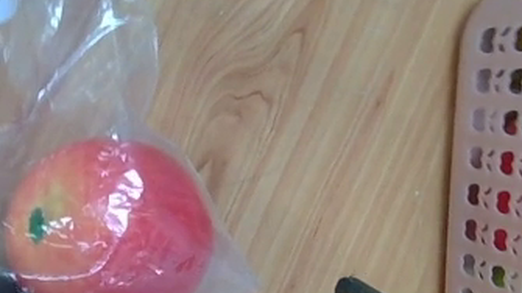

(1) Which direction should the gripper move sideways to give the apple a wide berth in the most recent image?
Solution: Right.
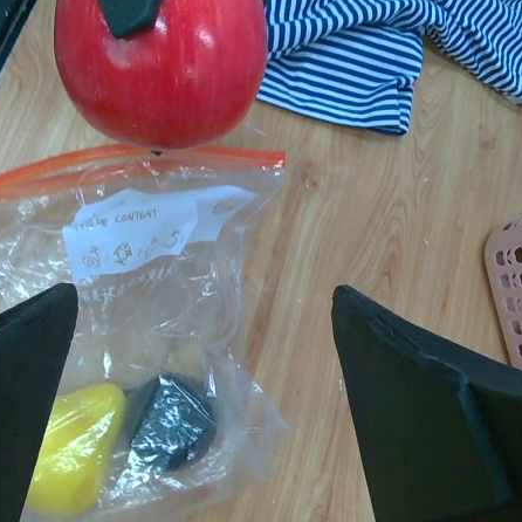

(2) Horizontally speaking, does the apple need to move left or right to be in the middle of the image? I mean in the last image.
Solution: Right.
